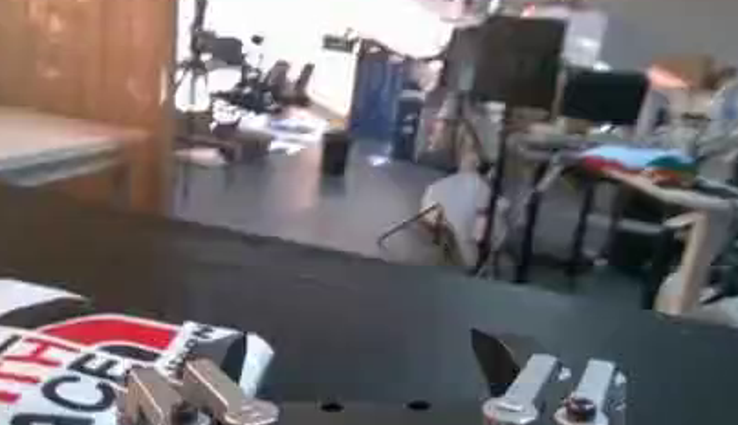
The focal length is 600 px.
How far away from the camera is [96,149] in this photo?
102.2cm

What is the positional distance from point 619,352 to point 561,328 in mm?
43

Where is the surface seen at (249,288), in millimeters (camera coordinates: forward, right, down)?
(472, -95, 60)

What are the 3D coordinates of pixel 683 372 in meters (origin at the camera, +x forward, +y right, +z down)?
(0.424, 0.216, 0.110)

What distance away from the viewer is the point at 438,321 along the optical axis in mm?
455

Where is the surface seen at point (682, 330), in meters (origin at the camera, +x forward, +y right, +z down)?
(0.482, 0.245, 0.092)

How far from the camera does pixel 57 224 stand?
0.560m

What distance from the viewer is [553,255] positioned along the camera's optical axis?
8.857ft

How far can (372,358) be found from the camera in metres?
0.399

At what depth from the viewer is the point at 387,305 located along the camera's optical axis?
472 millimetres

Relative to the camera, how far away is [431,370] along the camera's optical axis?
39.0 cm

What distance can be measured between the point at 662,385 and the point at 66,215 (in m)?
0.540

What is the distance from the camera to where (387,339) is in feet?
1.382

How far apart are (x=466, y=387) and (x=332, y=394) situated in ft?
0.281

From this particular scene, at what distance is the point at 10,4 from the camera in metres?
1.478
